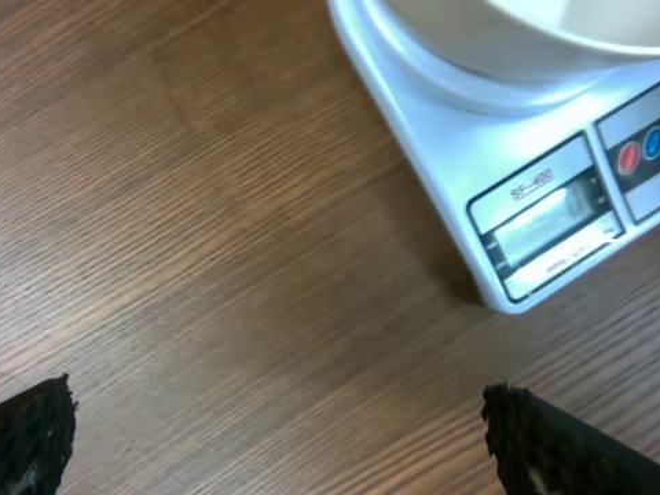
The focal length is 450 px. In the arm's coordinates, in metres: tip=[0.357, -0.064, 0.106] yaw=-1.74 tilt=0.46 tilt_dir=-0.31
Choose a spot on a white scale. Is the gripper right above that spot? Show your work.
White scale: pixel (554, 183)
Where the gripper would land: (272, 318)
Offset right in the picture ≈ 0.128 m
Offset up in the picture ≈ 0.064 m
Picture right, in the arm's axes = (cos(yaw), sin(yaw)) = (cos(-1.74), sin(-1.74)) = (-0.168, -0.986)
Picture up, in the arm's axes = (-sin(yaw), cos(yaw)) = (0.986, -0.168)
Move = offset right × picture right + offset up × picture up = 0.128 × (-0.168, -0.986) + 0.064 × (0.986, -0.168) = (0.042, -0.137) m
Goal = tip + move = (0.357, -0.064) + (0.042, -0.137) = (0.399, -0.201) m
Distance to move = √(0.042² + (-0.137)²) = 0.143 m
Lined up (within 0.02 m)? 0.143 ≥ 0.02, so no
